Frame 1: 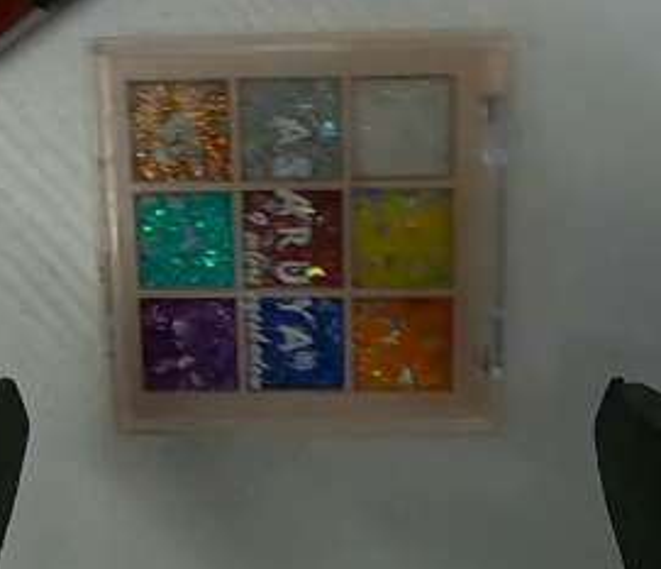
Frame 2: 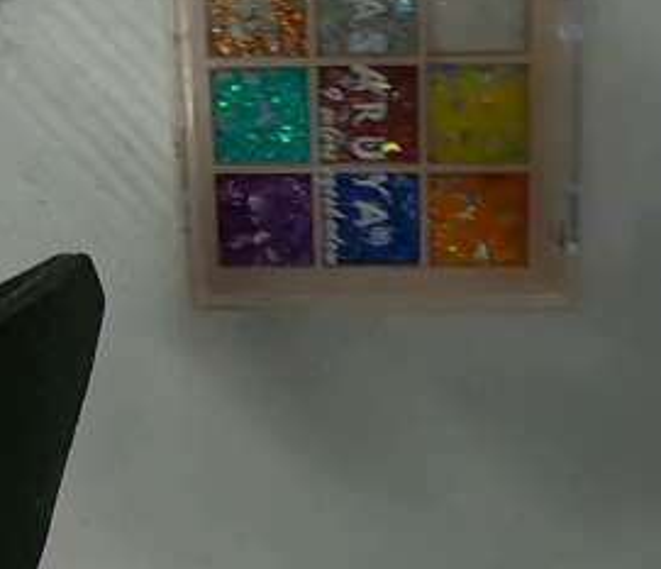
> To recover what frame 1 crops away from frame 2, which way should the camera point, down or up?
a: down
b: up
a
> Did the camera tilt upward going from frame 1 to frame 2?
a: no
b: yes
a
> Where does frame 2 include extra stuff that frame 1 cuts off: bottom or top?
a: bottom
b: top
a
